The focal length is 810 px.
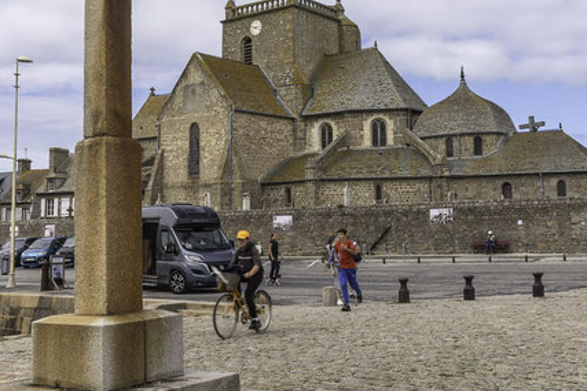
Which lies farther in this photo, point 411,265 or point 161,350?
point 411,265

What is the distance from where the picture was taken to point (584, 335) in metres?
10.6

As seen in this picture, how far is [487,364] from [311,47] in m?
52.1

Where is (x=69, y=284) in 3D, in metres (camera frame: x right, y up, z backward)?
(-6.98, -2.72, -25.84)

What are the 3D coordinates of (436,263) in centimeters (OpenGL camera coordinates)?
(602, -282, -3439)

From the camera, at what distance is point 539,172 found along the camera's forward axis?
4571cm

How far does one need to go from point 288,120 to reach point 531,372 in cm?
4766

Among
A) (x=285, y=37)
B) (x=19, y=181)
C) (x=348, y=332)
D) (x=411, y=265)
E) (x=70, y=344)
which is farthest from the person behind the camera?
(x=19, y=181)

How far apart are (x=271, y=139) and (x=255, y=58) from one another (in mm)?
9081

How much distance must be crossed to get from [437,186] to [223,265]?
88.0ft

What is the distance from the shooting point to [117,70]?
5.84 metres

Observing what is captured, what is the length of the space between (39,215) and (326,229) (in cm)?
3150

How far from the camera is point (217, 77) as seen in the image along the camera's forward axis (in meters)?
52.7

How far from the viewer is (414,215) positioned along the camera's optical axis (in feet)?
138

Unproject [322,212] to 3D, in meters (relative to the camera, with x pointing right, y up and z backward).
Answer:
(1.60, -0.90, -44.88)

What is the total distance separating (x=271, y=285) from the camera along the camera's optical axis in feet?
78.2

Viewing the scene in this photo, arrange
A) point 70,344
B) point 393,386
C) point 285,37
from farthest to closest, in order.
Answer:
1. point 285,37
2. point 393,386
3. point 70,344

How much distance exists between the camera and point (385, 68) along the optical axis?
5550 cm

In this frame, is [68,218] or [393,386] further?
[68,218]

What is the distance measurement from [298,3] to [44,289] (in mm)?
40615

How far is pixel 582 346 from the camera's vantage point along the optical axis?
31.6ft

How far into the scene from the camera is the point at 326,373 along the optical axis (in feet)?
26.8

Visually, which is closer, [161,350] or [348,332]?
[161,350]
